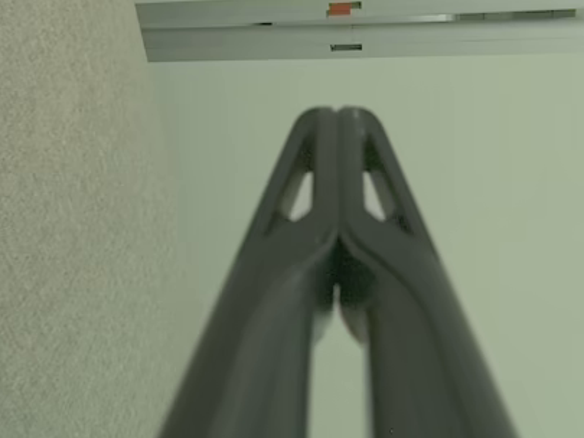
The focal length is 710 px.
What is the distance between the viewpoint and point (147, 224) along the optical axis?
44.5 centimetres

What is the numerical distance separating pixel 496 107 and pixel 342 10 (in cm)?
21.4

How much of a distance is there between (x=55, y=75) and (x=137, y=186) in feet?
0.407

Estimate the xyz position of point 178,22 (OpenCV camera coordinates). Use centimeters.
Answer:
(-12.4, -21.8, 76.7)

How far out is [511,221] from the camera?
0.899 meters

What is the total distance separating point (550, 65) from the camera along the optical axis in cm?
75.8

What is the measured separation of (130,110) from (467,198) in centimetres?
56.6

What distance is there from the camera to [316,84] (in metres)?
0.801

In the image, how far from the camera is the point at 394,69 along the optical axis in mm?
781

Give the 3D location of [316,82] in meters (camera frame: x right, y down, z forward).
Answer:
(0.031, -0.157, 0.800)

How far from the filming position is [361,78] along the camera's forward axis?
79.0cm

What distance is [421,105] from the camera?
0.807 meters

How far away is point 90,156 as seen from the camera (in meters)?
0.353

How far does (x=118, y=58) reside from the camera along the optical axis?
39.3cm

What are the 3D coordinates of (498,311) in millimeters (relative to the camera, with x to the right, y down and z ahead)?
(287, 125, 998)
